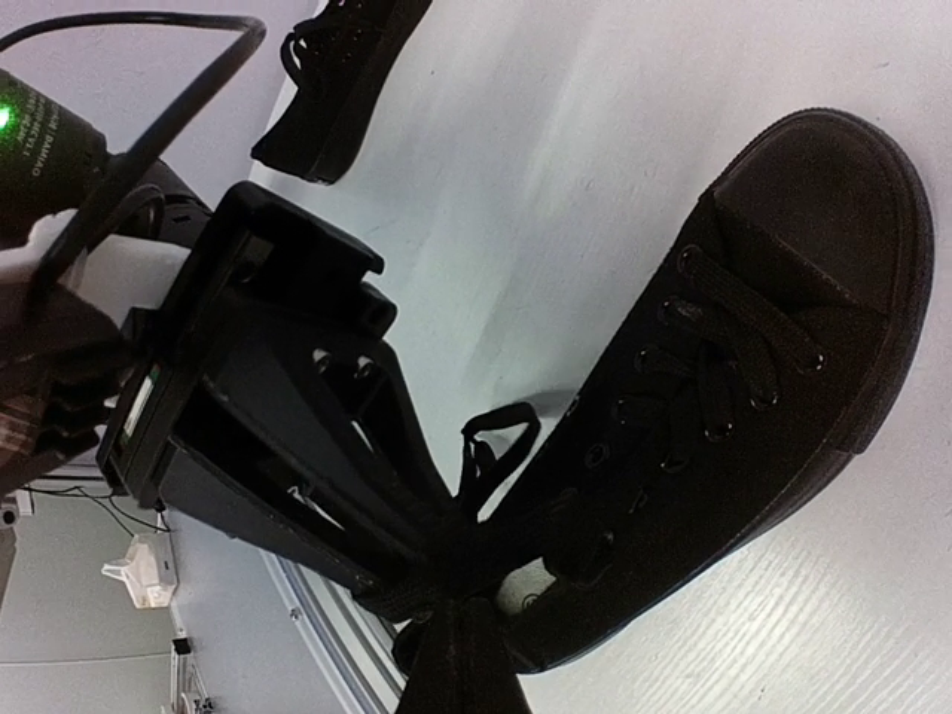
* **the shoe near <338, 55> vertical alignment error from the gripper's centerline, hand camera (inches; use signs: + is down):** -6
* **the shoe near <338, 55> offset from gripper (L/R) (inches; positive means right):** -4
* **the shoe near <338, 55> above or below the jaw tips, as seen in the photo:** above
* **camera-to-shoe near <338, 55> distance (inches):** 13
